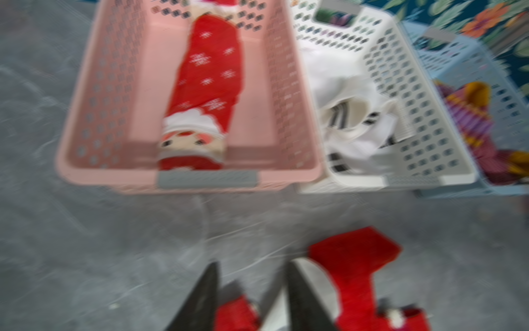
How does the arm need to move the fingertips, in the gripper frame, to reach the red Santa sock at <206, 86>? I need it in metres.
left 0.068 metres; up 0.066 metres; forward 0.210 metres

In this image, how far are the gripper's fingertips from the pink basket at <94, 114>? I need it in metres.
0.183 metres

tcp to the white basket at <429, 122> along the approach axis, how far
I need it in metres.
0.206 metres

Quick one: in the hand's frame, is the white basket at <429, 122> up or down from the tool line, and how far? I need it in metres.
up 0.019 metres

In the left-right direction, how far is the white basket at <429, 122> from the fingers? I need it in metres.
right 0.256 metres

